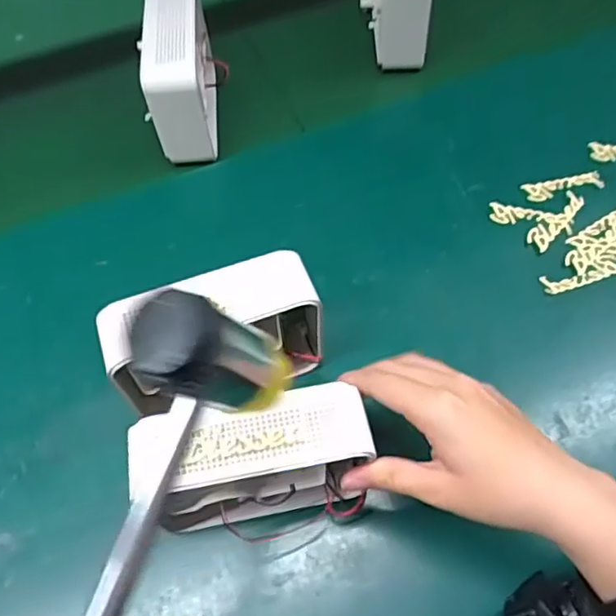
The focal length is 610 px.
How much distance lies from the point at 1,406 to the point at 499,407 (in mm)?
329

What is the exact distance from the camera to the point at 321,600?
1.195 feet

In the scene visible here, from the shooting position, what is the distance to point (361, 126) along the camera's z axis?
0.561 m

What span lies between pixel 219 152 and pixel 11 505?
1.059ft

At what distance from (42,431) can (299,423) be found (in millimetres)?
201

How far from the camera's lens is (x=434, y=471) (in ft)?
1.031

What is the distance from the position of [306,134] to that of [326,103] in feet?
0.158

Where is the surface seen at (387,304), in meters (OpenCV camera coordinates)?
(0.059, -0.002, 0.455)

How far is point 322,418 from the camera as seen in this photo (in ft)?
1.035

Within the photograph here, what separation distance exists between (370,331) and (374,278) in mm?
44

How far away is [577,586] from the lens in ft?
1.034

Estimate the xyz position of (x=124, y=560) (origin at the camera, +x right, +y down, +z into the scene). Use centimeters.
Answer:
(-6.5, 9.0, 22.0)

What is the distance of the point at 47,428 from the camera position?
1.358ft

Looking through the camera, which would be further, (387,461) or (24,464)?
(24,464)

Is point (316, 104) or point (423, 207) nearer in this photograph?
point (423, 207)

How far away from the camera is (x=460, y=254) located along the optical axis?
0.470 meters

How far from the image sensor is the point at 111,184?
539 mm

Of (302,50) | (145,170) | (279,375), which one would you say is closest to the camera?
(279,375)

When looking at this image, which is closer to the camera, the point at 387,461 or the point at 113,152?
the point at 387,461

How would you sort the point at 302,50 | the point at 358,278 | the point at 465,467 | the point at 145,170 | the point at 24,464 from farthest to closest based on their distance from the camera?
the point at 302,50 → the point at 145,170 → the point at 358,278 → the point at 24,464 → the point at 465,467

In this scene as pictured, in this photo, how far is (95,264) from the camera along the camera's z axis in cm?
47.8

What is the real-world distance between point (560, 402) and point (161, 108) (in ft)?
1.210

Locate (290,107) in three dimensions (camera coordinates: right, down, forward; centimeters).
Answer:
(-1.6, -18.8, 57.7)
